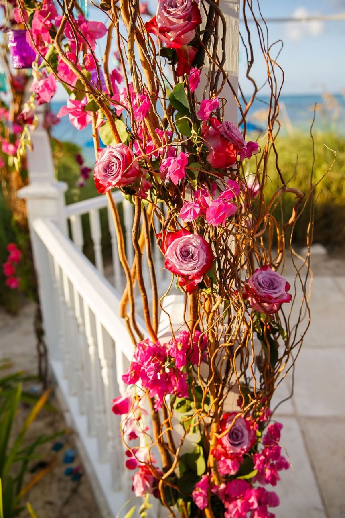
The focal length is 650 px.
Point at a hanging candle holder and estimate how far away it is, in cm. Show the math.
Pixel: (20, 49)
Edge pixels: (14, 30), (26, 68)
Size in the image = sqrt((26 - 14)^2 + (68 - 30)^2) = 40 px
Actual size: about 10.2 cm
Depth = focal length * actual size / size in the image = 650 * 10.2 / 40 = 165.7 cm
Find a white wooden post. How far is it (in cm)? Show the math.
Pixel: (38, 208)
Edge pixels: (40, 107), (53, 357)
Size in the image = sqrt((53 - 40)^2 + (357 - 107)^2) = 250 px
Actual size: about 104.5 cm
Depth = focal length * actual size / size in the image = 650 * 104.5 / 250 = 271.7 cm
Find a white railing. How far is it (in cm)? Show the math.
Pixel: (88, 358)
Edge pixels: (51, 221), (115, 515)
Size in the image = sqrt((115 - 51)^2 + (515 - 221)^2) = 301 px
Actual size: about 102.7 cm
Depth = focal length * actual size / size in the image = 650 * 102.7 / 301 = 221.8 cm
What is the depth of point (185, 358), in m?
1.476
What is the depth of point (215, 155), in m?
1.309
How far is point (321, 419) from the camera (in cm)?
254.0
